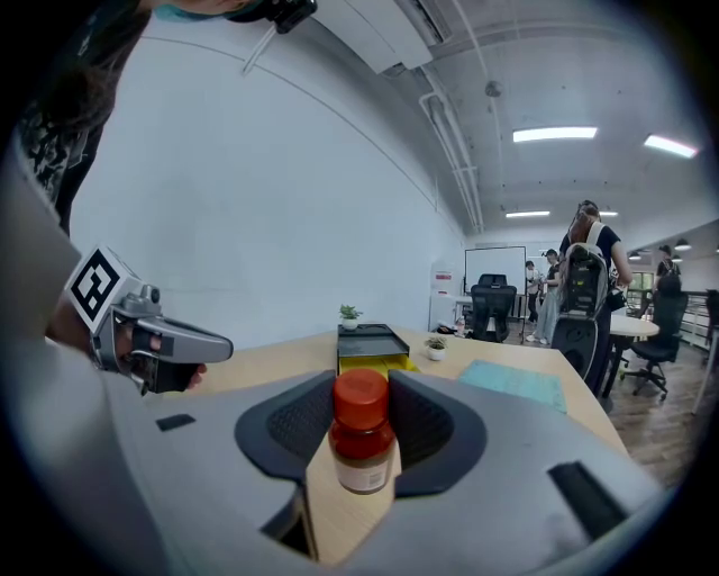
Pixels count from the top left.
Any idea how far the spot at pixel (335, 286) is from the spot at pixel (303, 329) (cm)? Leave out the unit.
29.3
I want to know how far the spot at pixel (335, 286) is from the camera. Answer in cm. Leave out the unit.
95.0
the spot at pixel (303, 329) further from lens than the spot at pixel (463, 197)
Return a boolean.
False
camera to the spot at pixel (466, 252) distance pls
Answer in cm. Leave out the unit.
336.6
